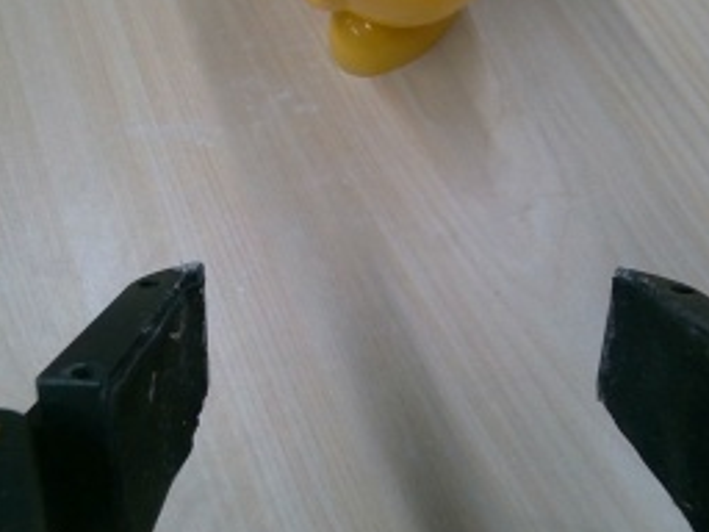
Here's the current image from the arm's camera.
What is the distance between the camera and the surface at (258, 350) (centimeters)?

17.9 cm

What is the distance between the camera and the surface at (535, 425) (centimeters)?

16.8 cm

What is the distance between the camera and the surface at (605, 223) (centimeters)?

18.5 cm

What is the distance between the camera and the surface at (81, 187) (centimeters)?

20.0 cm

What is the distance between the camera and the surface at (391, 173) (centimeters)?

19.4 cm

